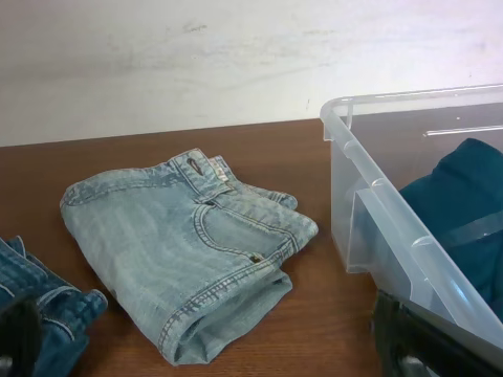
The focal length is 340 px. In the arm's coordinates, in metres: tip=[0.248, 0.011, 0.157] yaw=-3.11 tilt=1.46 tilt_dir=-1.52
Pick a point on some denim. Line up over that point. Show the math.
Denim: pixel (188, 235)
Spot straight below the gripper: below the picture
Gap right in the picture: about -0.035 m
Gap up in the picture: about 0.195 m
Picture right, in the arm's axes = (cos(yaw), sin(yaw)) = (cos(-3.11), sin(-3.11)) = (-1.000, -0.032)
Picture up, in the arm's axes = (-sin(yaw), cos(yaw)) = (0.032, -1.000)
Move = gap right * picture right + gap up * picture up = -0.035 * (-1.000, -0.032) + 0.195 * (0.032, -1.000) = (0.041, -0.194) m
Target = tip + move = (0.248, 0.011) + (0.041, -0.194) = (0.289, -0.183) m
Distance to move = sqrt(0.041^2 + (-0.194)^2) = 0.198 m
Lined up before moving (within 0.02 m)? 0.198 >= 0.02, so no
